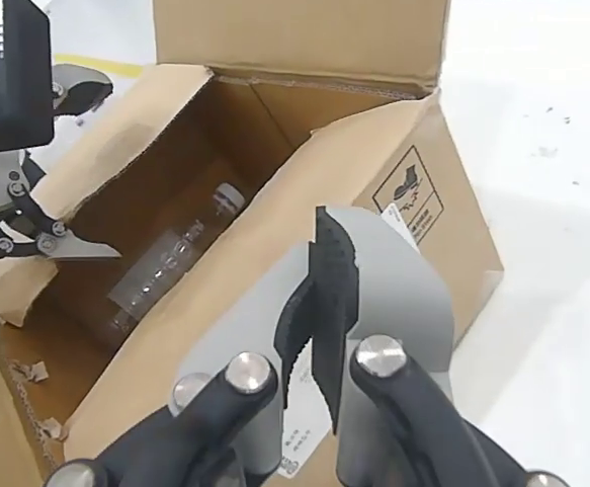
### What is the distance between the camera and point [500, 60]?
17.5in from the camera.

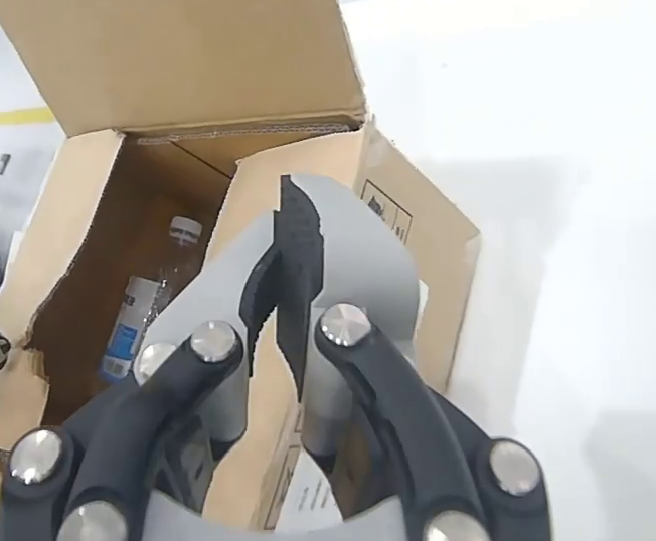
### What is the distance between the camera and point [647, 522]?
9.9in from the camera.

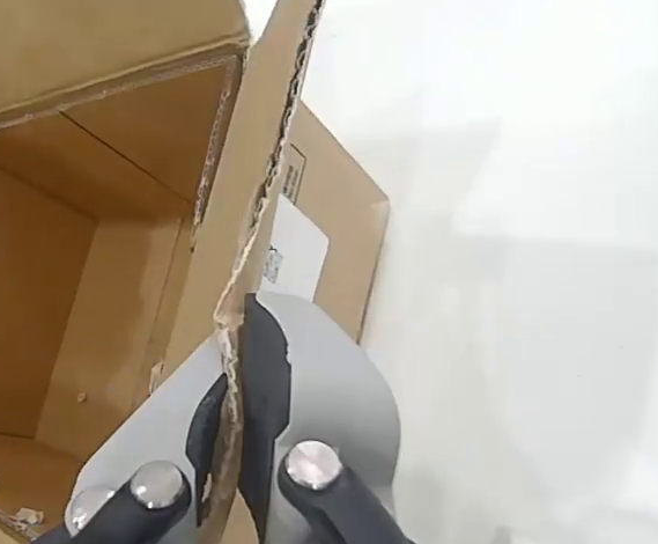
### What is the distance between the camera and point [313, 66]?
17.9in from the camera.

